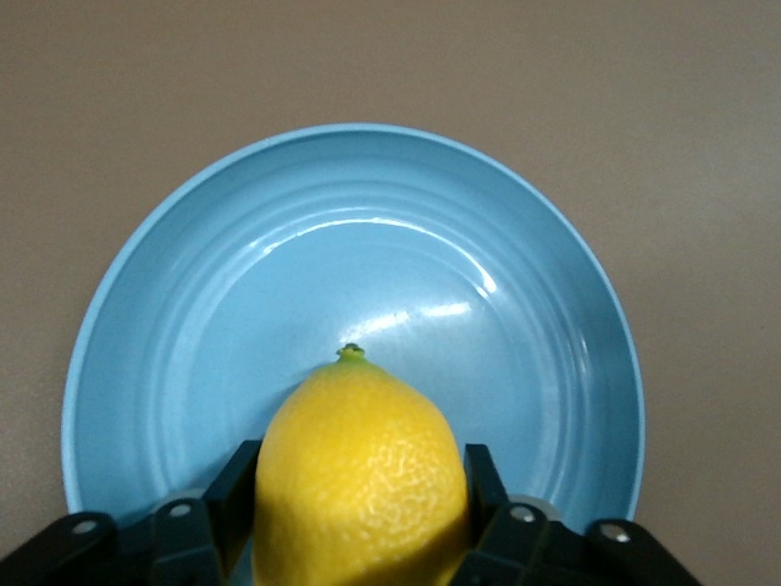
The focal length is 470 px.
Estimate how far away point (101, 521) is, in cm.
10.6
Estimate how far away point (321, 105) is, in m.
0.200
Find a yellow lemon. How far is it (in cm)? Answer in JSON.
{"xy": [363, 470], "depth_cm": 11.2}
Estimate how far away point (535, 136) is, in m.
0.230
